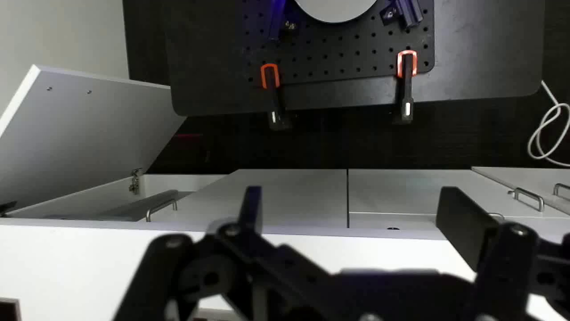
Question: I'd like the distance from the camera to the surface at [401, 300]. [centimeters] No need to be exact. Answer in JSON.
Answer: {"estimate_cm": 9}

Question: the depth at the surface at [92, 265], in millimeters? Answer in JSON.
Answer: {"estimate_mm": 568}

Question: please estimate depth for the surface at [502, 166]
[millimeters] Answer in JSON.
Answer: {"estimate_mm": 1268}

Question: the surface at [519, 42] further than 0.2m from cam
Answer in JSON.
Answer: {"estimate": true}

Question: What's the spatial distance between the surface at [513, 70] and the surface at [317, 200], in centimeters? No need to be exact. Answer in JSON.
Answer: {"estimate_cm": 48}

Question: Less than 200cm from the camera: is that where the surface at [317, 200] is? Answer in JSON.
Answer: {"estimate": true}

